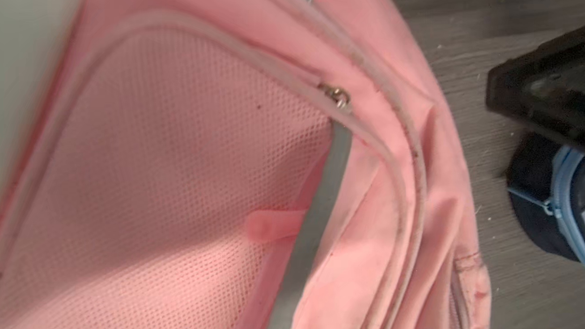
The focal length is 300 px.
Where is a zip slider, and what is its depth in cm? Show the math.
Pixel: (337, 94)
Edge pixels: (328, 84), (350, 109)
Span in the image = sqrt((350 - 328)^2 + (109 - 84)^2) = 33 px
Physical span ≈ 1.3 cm
Distance from the camera = focal length * physical span / span in the image = 300 * 1.3 / 33 = 11.8 cm
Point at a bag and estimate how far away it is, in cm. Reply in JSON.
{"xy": [226, 190], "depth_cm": 11.6}
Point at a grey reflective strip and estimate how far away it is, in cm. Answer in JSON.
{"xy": [307, 243], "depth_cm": 11.8}
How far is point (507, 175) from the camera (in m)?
0.228
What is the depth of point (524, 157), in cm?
22.1
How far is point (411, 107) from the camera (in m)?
0.149
